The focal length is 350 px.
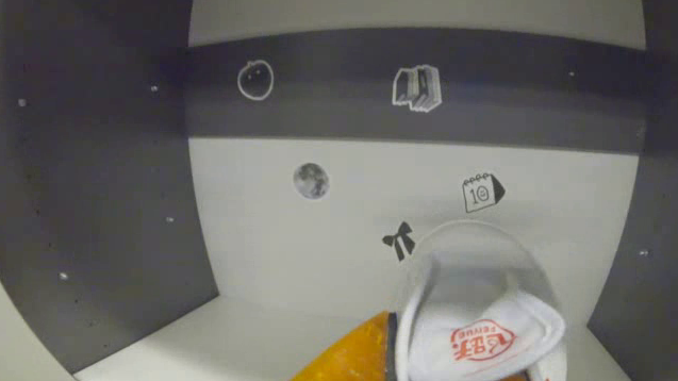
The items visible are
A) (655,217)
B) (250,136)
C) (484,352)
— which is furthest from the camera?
(250,136)

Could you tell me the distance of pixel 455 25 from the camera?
0.253 meters

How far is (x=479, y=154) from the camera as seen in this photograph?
11.16 inches

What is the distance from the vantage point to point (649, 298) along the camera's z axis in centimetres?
19.1

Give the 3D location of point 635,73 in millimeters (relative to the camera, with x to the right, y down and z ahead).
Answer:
(270, -125, 208)

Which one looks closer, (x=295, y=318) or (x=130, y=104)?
(x=130, y=104)

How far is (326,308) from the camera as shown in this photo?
0.392m

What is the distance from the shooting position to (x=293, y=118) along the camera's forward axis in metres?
0.324

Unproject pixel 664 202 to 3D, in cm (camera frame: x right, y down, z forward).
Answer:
(27.1, 1.5, 18.9)

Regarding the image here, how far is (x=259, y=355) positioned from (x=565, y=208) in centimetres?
35.2

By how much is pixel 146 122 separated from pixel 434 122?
0.939 ft

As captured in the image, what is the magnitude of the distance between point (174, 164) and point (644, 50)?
511mm

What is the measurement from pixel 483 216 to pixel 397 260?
0.335 feet

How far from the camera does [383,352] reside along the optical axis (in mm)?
110

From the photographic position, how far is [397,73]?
28.2 cm

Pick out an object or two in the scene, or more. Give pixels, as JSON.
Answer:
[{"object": "shoe cabinet", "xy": [79, 143]}]

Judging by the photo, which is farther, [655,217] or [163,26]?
[163,26]

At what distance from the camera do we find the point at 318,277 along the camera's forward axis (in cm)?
37.7
